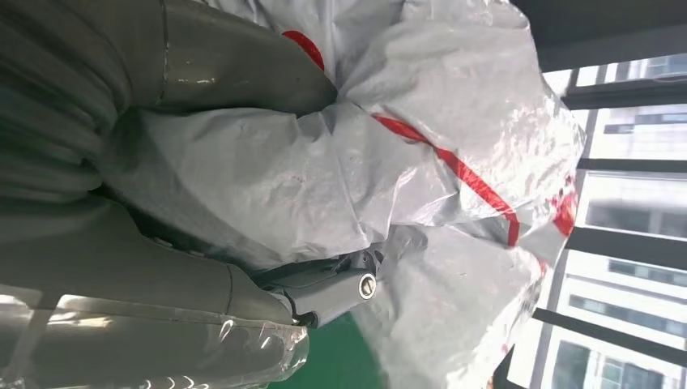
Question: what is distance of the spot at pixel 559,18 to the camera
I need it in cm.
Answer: Close to 33.7 cm.

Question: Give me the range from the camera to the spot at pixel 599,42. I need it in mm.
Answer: Its depth is about 308 mm.

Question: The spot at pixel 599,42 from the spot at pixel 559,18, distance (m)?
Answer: It comes to 0.050 m.

